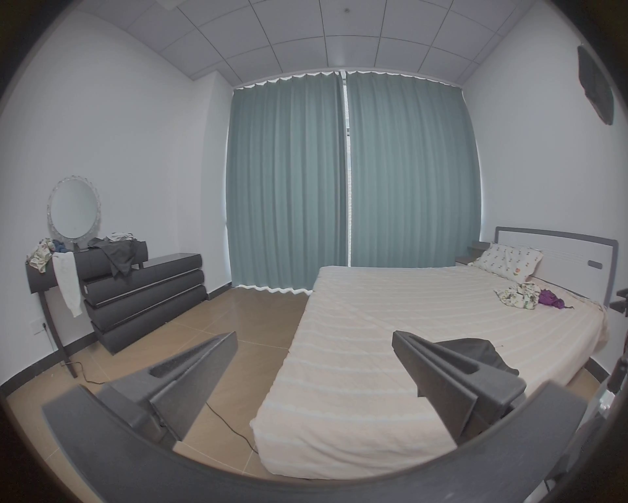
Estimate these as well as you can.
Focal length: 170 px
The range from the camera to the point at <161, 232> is 1459 mm.
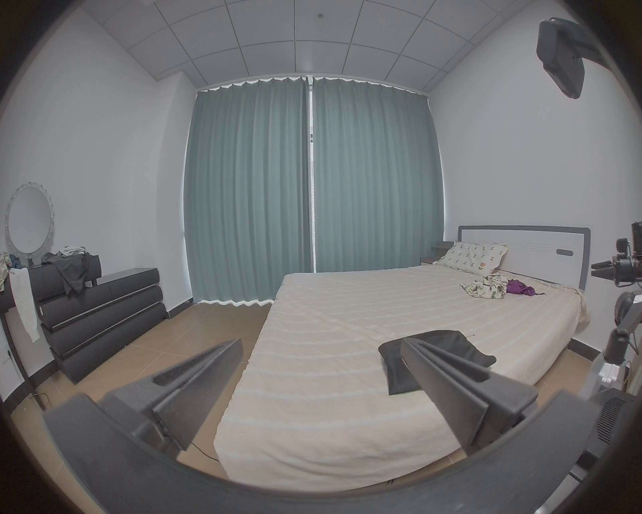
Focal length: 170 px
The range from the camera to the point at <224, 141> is 1652 mm.
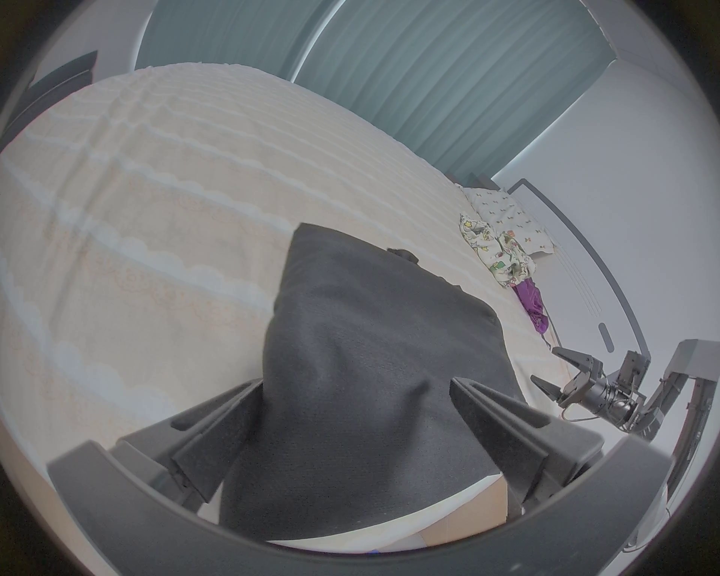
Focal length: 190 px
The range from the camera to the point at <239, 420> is 61 mm.
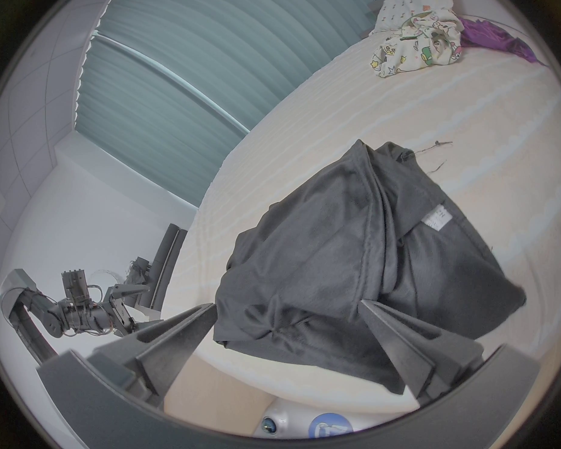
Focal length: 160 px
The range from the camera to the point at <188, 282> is 475 mm.
